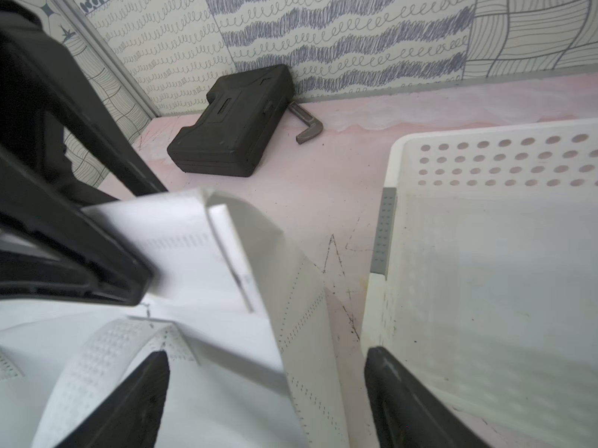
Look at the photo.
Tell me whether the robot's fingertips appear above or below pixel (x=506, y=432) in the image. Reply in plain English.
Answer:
The robot's fingertips appear above pixel (x=506, y=432) in the image.
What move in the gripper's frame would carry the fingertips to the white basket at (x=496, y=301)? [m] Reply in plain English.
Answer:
In the gripper's frame, the offset from the fingertips to the white basket at (x=496, y=301) is 0.203 m right, 0.072 m down and 0.107 m forward.
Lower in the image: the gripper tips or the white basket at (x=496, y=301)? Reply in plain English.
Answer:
In the image, the gripper tips appear lower than the white basket at (x=496, y=301).
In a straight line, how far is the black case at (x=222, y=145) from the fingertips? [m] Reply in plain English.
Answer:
The black case is located 0.371 m from the end effector's fingertips.
